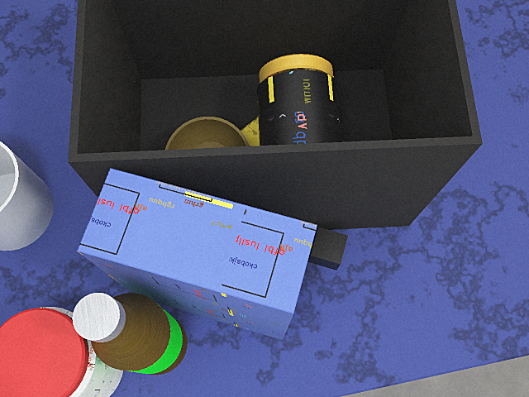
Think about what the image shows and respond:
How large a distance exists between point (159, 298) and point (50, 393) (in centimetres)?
13.1

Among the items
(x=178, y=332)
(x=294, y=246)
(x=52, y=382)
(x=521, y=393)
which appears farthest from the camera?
(x=521, y=393)

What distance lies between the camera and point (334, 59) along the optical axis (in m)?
0.659

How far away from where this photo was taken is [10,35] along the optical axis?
2.297ft

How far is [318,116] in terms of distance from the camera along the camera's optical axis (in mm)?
540

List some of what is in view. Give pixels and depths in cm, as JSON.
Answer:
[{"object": "bottle", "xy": [131, 332], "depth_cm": 40.2}]

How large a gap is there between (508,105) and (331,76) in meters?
0.248

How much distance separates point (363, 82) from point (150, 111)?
25.3 centimetres

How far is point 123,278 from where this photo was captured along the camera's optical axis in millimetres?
473

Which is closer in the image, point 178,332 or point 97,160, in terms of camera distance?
point 97,160

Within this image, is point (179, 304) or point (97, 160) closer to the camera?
point (97, 160)

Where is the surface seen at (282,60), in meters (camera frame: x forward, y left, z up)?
(0.557, -0.017, 0.134)

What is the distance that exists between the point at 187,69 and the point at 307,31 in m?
0.150

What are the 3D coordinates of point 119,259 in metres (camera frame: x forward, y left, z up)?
(0.396, 0.100, -0.042)

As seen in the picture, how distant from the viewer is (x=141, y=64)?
647 mm

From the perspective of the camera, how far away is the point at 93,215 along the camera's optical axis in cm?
40.6

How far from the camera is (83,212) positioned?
24.74 inches

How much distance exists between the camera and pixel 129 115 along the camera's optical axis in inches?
23.61
